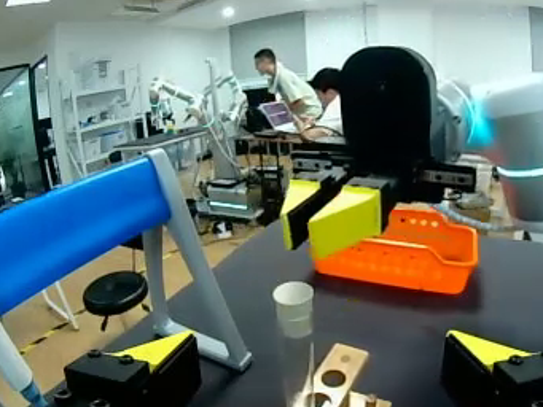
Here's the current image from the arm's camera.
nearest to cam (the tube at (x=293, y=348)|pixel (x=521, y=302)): tube at (x=293, y=348)
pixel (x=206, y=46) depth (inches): 230
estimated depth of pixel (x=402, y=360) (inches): 15
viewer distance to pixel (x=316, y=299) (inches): 20
